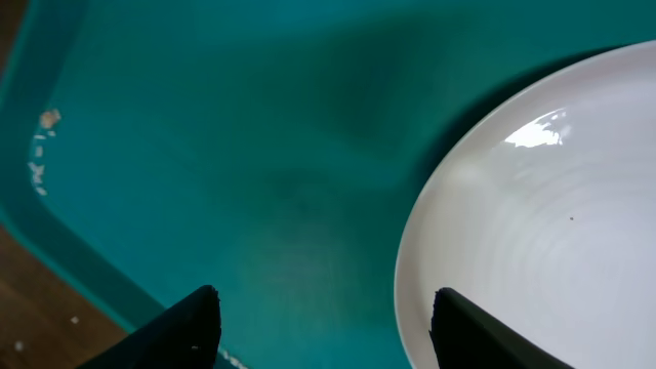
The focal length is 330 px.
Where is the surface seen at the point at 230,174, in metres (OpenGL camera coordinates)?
(-0.048, 0.004, -0.168)

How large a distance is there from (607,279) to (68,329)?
308mm

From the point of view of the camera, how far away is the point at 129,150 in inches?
6.92

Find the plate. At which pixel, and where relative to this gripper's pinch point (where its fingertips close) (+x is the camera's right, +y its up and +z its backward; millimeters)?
(533, 205), offset (91, 25, -49)

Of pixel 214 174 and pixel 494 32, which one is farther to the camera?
pixel 214 174

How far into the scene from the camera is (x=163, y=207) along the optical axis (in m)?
0.180

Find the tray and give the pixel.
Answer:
[205, 154]

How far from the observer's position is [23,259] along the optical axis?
0.209 meters

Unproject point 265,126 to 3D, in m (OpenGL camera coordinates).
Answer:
(-0.028, 0.027, -0.159)

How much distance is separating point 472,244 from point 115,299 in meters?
0.191

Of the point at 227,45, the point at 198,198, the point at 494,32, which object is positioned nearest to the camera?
the point at 494,32

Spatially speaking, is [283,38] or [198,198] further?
[198,198]

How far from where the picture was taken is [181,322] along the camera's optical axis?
0.072 m

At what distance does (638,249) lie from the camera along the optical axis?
142mm

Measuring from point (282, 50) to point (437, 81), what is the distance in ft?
0.228

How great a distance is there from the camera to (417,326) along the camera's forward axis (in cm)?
15.6

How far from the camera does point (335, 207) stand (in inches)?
6.38

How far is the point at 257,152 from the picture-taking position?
163mm

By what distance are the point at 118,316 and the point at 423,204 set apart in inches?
6.73
